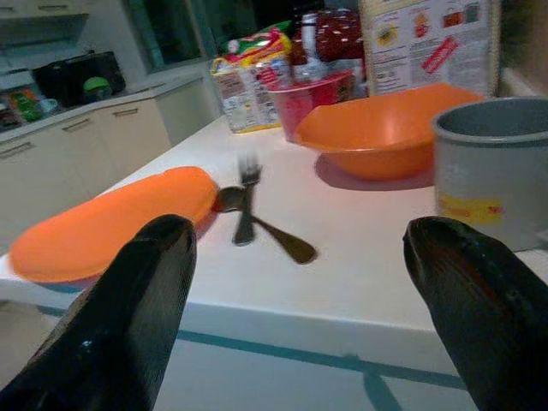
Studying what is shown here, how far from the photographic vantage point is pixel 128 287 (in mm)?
63

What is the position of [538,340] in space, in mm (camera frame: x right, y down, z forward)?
(42, 22, 55)

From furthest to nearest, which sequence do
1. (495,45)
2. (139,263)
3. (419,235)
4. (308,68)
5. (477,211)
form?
(308,68) > (495,45) > (477,211) > (419,235) > (139,263)

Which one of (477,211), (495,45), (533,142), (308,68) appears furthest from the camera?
(308,68)

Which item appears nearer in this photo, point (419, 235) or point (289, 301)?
point (419, 235)

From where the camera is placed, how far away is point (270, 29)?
673 mm

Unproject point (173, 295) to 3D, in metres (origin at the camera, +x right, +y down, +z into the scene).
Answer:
(-0.024, 0.022, 0.082)

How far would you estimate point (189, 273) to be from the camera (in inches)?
3.86

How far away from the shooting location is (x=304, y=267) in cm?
25.8

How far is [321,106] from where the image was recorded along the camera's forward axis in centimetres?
44.0

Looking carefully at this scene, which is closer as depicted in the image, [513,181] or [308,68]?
[513,181]

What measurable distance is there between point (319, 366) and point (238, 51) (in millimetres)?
616

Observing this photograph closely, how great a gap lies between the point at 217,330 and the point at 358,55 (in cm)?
44.4

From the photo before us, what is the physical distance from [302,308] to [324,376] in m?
0.06

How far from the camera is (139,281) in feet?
0.21

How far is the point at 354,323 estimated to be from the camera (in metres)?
0.20

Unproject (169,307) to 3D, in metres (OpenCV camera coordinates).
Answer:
(-0.024, 0.024, 0.079)

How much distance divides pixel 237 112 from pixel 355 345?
0.52m

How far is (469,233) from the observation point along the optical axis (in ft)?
0.26

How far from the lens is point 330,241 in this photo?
10.99 inches

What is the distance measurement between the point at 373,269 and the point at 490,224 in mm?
77

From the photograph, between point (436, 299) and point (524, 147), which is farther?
point (524, 147)

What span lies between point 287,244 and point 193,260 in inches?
7.54
